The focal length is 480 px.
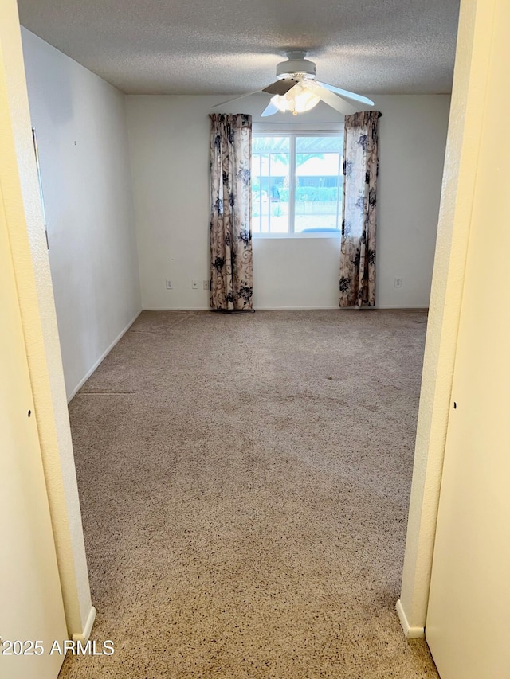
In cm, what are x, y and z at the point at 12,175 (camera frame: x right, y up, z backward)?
(-57, 39, -112)

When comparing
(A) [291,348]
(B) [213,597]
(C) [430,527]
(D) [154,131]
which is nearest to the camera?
(C) [430,527]

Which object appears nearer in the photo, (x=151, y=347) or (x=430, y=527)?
(x=430, y=527)

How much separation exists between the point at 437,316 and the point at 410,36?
2.53 metres

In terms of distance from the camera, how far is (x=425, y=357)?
141cm

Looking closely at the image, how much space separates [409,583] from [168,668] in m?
0.82

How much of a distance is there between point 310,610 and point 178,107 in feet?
16.5

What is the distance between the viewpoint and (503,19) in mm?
1024

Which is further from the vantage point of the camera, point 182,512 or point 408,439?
point 408,439

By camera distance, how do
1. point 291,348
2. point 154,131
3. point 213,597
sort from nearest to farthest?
point 213,597 < point 291,348 < point 154,131

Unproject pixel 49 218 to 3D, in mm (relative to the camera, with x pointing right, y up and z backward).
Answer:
(-1373, 810, -3189)

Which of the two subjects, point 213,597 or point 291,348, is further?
point 291,348

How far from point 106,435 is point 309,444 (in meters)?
1.23

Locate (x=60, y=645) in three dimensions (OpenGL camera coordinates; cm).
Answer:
(-61, -96, -149)

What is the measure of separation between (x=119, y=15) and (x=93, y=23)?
0.83 feet

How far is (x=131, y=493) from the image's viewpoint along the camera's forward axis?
92.0 inches

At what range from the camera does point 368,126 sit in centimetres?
519

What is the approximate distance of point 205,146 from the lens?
529 cm

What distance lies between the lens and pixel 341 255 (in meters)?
5.56

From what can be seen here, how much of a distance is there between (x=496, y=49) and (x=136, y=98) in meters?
4.90

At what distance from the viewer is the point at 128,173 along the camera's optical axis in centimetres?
527

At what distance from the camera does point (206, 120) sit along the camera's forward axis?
5.22 metres

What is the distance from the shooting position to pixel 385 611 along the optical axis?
1.68 m
